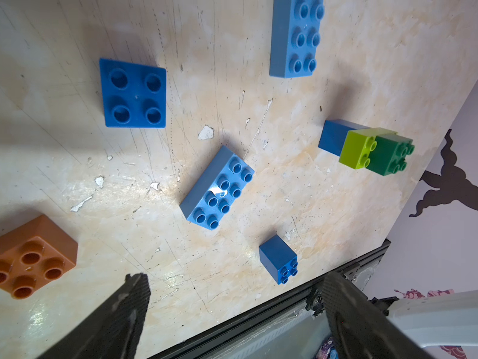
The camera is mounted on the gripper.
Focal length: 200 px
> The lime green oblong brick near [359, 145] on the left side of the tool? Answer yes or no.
no
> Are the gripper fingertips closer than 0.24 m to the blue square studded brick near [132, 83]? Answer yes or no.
yes
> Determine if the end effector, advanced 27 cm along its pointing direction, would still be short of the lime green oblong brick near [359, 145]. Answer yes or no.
no
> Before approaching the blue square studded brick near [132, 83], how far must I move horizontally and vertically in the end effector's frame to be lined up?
It's 0.053 m to the left and 0.080 m up in the gripper's frame.
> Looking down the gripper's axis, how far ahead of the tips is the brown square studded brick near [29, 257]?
0.017 m.
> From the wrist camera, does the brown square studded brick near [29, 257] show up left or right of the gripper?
Confirmed: left.
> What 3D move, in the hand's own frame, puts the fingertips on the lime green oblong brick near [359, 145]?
Measured from the fingertips in the end effector's frame, the lime green oblong brick near [359, 145] lies 0.119 m to the right, 0.024 m up and 0.116 m forward.
